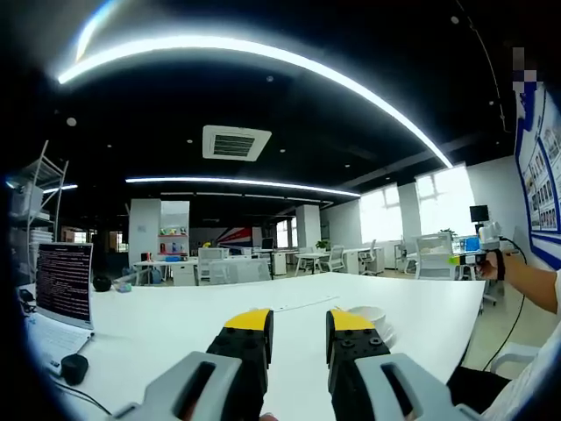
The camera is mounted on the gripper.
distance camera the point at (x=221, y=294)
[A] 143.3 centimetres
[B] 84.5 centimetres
B
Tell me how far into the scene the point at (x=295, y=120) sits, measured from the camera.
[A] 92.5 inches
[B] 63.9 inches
A
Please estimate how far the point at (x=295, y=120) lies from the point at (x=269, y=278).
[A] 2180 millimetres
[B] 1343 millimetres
A
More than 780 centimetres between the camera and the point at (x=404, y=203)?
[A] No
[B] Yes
A
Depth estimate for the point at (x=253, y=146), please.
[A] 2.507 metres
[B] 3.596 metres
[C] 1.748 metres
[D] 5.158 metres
A
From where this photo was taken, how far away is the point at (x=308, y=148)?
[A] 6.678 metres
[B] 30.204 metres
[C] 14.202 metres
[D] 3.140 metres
D
